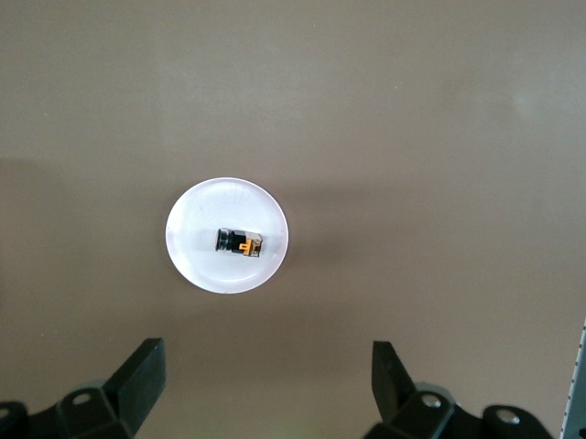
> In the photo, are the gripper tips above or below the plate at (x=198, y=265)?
Below
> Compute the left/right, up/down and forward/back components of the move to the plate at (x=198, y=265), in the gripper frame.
Left: 14.0 centimeters / down: 5.7 centimeters / forward: 39.7 centimeters
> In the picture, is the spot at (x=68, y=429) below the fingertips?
Yes
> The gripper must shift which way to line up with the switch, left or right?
Left
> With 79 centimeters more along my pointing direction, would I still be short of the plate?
No
